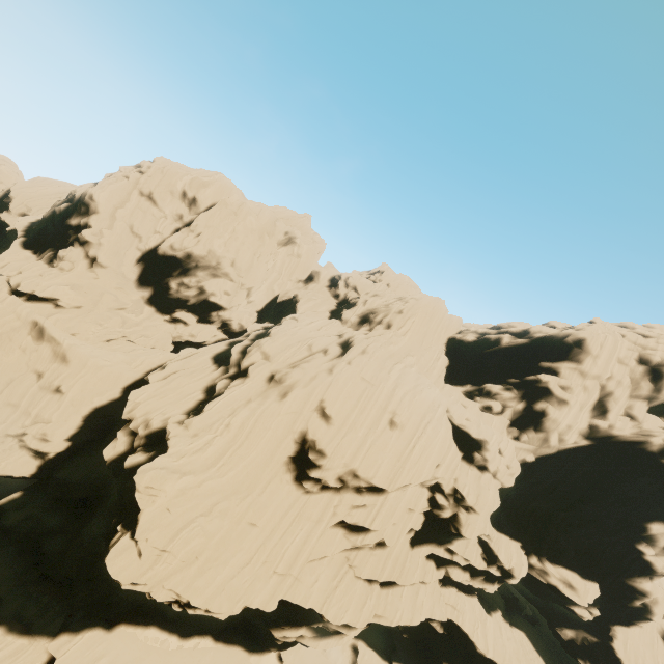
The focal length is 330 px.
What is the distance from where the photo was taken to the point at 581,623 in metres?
41.0

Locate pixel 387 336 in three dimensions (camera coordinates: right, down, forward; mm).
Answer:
(5784, 486, 34594)

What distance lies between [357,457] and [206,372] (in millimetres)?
17613

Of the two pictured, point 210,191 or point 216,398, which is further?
point 210,191

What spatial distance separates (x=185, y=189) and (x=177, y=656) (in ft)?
147

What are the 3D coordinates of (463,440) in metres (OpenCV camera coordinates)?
(12.77, 10.55, 32.31)

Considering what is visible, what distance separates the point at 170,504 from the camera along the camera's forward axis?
20812 mm

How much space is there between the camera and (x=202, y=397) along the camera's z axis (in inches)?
1206

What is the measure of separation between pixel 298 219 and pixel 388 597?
2183 inches

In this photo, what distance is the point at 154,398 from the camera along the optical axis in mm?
29969

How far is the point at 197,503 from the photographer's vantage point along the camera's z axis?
72.1 ft

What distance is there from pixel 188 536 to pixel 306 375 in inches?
559

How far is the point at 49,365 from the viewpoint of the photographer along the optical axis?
31969 millimetres

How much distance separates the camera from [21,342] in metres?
31.3

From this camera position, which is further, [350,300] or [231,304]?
[350,300]

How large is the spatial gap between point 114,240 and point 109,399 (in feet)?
55.1

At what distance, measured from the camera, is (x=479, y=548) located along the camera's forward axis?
3603 centimetres

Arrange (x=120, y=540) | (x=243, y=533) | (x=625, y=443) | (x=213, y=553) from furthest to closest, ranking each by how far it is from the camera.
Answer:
(x=625, y=443) → (x=243, y=533) → (x=213, y=553) → (x=120, y=540)

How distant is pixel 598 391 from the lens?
34000mm

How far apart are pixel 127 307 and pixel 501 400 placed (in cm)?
4454

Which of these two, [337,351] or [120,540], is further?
[337,351]

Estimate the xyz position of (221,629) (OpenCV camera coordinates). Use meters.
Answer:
(-10.81, 29.07, 32.47)

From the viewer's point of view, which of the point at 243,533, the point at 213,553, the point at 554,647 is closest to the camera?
the point at 213,553
